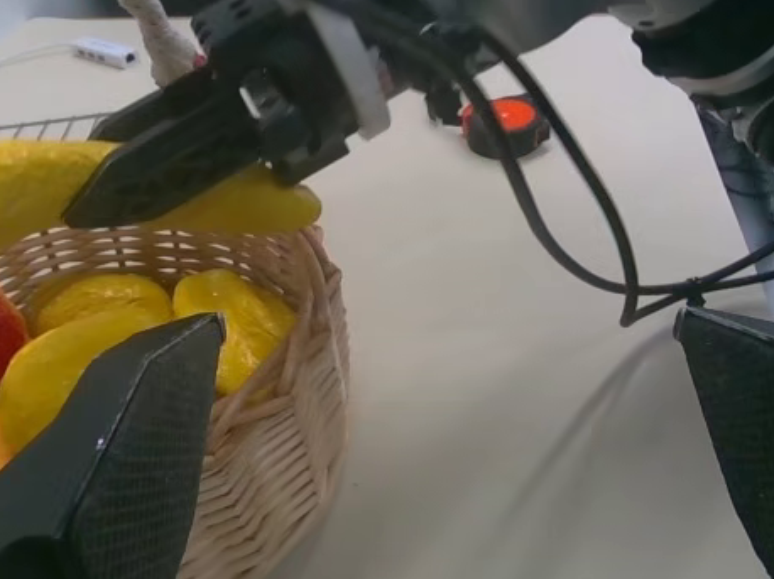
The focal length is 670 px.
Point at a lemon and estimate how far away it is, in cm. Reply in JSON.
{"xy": [80, 297], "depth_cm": 34.6}
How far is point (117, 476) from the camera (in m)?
0.065
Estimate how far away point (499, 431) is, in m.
0.331
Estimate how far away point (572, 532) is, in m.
0.289
